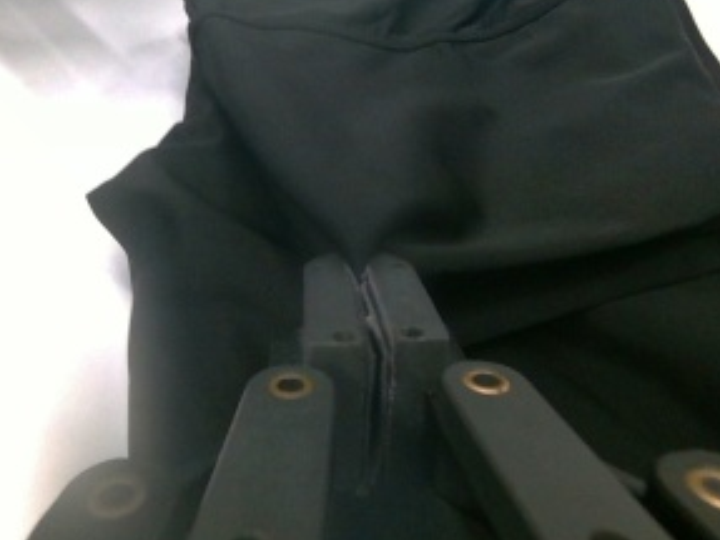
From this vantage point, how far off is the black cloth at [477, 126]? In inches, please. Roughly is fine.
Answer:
I'd say 7 in.
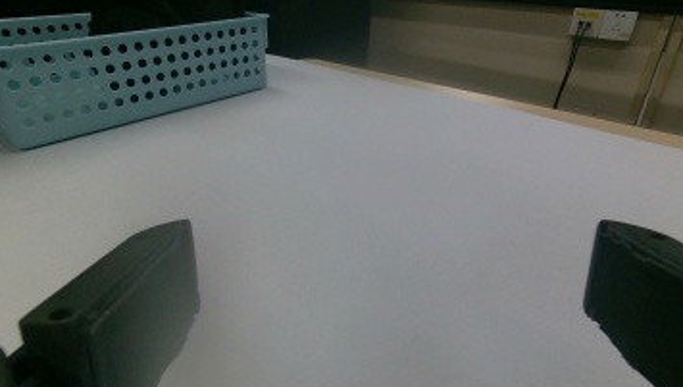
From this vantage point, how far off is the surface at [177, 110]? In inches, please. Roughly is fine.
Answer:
I'd say 18 in.
